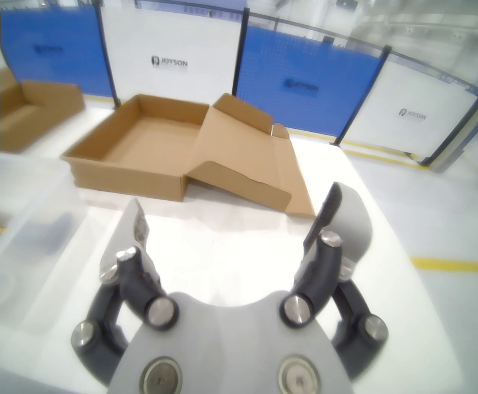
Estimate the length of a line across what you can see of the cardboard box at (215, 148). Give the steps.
True size ~ 49.1 cm
Endpoints: (90, 133), (296, 158)
Apparent size = sqrt((296 - 90)**2 + (158 - 133)**2) = 208 px
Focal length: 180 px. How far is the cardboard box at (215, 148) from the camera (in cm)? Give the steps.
Distance = focal length * true size / apparent size = 180 * 49.1 / 208 = 42.5 cm
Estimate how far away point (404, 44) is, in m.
1.680
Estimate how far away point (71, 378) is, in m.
0.164
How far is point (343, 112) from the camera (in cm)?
221.5
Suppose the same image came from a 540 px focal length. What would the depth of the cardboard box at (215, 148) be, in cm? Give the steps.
Distance = focal length * true size / apparent size = 540 * 49.1 / 208 = 127.5 cm
